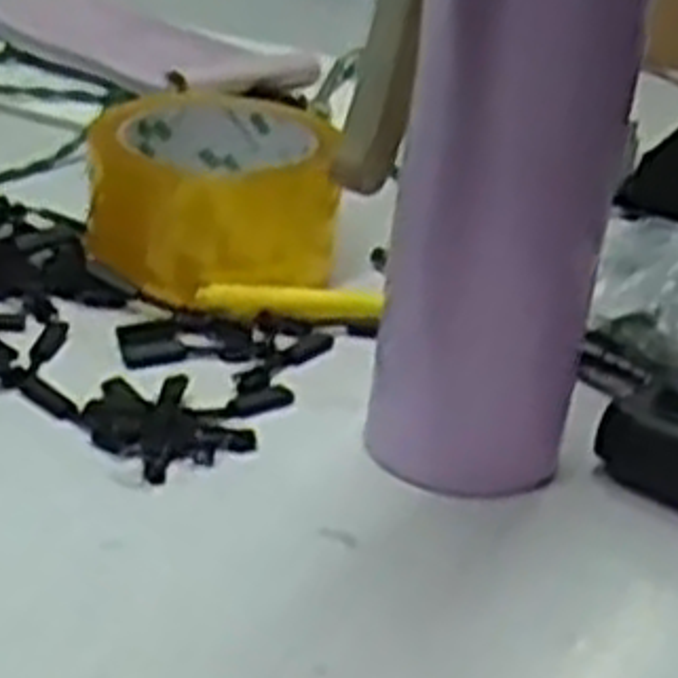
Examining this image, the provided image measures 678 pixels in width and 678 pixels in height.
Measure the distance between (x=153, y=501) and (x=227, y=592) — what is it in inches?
2.06

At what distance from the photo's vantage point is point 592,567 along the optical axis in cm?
43.8

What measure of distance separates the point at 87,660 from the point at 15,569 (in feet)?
0.146

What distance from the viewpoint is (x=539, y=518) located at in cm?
45.9

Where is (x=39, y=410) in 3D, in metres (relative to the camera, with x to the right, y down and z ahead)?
(-0.101, 0.024, 0.482)

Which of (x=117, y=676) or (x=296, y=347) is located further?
(x=296, y=347)

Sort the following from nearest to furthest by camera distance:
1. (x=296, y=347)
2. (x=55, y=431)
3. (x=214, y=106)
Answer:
(x=55, y=431) → (x=296, y=347) → (x=214, y=106)

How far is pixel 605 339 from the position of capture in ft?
1.821

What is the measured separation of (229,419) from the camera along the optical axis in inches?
19.08

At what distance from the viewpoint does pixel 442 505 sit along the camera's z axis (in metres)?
0.460

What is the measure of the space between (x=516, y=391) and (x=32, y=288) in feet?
0.633

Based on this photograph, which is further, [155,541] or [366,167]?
[155,541]

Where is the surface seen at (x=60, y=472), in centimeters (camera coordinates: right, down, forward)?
(-8.8, 4.2, 45.2)

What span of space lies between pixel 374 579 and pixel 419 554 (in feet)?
0.066

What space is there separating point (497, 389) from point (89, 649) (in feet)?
0.544

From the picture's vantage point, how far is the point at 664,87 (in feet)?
2.810

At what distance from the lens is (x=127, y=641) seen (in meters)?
0.385

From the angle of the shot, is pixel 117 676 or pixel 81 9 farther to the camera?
pixel 81 9

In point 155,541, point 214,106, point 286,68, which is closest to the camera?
point 155,541

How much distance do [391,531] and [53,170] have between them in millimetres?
305

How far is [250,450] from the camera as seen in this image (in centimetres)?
47.2

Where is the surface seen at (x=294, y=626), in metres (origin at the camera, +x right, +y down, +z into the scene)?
(-0.012, 0.078, 0.392)

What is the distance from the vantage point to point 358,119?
0.381 m
